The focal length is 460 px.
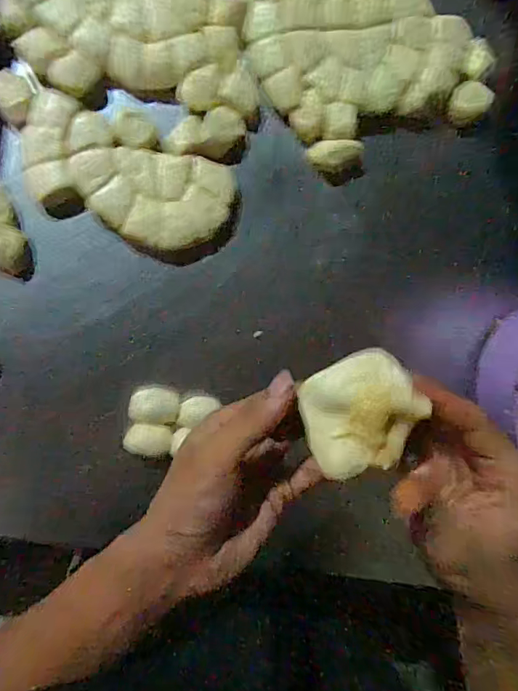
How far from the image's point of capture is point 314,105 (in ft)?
1.600

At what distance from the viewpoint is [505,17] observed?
488mm

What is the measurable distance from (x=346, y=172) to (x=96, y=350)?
0.322 meters

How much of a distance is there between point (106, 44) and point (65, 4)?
0.049m

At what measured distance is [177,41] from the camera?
442 millimetres

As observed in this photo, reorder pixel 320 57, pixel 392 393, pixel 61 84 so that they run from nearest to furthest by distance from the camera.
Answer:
pixel 392 393
pixel 61 84
pixel 320 57

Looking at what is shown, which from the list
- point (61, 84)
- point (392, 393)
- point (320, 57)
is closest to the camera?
point (392, 393)

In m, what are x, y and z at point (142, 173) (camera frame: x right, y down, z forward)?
(-0.116, -0.171, 0.448)

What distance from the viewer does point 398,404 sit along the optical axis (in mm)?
247

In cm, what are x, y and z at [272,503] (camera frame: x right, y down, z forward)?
(0.8, 9.9, 29.1)

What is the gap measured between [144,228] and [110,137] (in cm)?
9.4

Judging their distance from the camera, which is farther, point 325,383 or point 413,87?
point 413,87

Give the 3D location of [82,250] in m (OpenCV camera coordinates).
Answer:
(-0.180, -0.096, 0.455)

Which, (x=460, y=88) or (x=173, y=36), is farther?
(x=460, y=88)

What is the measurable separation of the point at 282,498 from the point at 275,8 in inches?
18.32

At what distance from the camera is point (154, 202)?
0.455 meters

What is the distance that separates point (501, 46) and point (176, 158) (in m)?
0.361

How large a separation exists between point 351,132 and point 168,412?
1.143 ft

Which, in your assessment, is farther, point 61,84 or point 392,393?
point 61,84

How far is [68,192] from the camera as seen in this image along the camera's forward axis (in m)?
0.443

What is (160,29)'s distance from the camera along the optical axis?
442 millimetres

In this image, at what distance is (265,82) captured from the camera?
47.9 cm

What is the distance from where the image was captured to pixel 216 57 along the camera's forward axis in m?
0.455
